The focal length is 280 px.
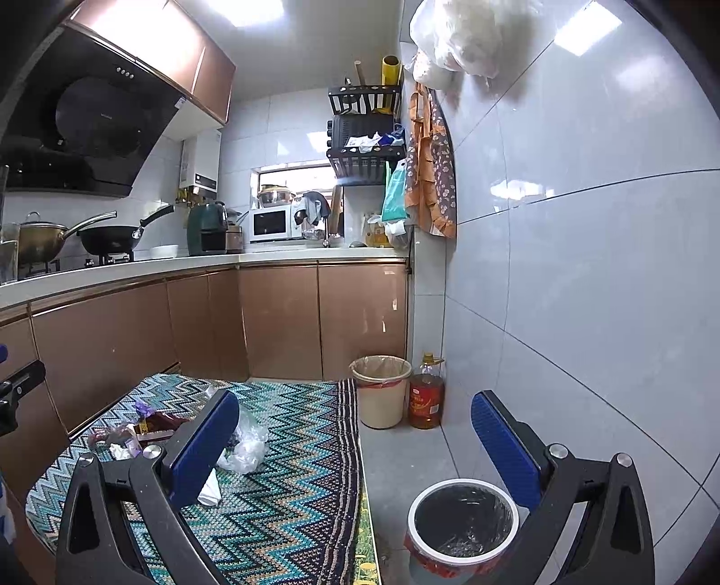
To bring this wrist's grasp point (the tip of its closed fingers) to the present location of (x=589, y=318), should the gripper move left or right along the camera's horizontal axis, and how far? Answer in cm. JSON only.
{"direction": "right", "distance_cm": 35.3}

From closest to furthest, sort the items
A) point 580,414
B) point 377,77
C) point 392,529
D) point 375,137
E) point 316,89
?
point 580,414
point 392,529
point 375,137
point 377,77
point 316,89

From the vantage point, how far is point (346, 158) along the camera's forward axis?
1.27 metres

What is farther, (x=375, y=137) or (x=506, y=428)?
(x=375, y=137)

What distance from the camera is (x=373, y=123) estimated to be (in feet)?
4.22

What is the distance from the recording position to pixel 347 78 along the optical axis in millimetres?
1165

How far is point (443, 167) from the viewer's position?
0.92 metres

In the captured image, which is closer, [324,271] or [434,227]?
[434,227]

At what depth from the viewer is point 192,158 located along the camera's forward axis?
141.7 centimetres

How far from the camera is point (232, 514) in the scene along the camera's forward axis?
0.27 m

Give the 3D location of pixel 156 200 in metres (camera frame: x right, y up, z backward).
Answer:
(-1.242, 0.702, -1.296)

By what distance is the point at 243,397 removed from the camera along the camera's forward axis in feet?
1.91

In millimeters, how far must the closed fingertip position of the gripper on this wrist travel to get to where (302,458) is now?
346

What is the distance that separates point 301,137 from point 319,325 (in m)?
1.48

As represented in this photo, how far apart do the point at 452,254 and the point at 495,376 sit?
0.58 metres

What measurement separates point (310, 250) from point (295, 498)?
1219mm

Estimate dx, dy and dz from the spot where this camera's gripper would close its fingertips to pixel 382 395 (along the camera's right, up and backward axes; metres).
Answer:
(0.113, -0.315, -1.017)

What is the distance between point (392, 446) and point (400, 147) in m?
1.41

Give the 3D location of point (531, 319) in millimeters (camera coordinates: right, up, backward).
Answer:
(365, -14, -492)

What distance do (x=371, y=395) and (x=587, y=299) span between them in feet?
3.17

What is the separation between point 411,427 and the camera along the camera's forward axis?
121.4 cm

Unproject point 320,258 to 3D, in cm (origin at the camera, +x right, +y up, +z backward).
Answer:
(-17.9, 27.9, -138.4)

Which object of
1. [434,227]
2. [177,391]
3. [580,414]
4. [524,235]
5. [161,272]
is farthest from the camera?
[434,227]

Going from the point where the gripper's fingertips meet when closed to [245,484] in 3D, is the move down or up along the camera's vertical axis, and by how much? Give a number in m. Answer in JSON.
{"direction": "down", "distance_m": 0.218}

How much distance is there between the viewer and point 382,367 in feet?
4.42

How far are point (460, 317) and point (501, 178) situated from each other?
0.55m

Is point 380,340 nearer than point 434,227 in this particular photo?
No
